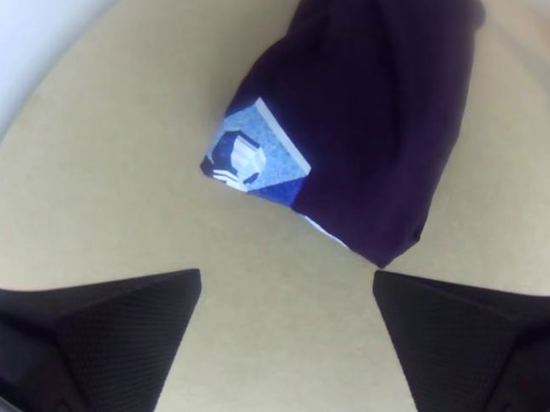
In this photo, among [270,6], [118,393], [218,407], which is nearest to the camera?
[118,393]

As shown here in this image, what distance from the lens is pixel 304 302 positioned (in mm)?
182

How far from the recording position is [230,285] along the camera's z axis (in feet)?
0.61

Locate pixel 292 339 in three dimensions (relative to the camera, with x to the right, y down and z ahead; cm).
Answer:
(1.0, 8.6, 17.6)

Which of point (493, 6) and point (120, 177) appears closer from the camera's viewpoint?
point (120, 177)

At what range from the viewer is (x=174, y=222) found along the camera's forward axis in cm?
19.6

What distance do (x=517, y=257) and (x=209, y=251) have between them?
0.25 meters

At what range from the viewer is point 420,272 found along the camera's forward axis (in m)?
0.19

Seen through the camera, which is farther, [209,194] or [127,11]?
[127,11]

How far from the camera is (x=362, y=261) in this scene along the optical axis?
0.618ft

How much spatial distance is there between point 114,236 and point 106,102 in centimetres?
12.5

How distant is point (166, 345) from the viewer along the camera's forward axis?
84 millimetres

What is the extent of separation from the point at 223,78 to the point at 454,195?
210 millimetres

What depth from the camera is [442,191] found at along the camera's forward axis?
7.90 inches

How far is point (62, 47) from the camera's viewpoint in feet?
0.96

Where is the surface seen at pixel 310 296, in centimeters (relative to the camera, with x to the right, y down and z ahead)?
(2.3, 5.8, 18.3)

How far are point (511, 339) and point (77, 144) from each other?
0.961 feet
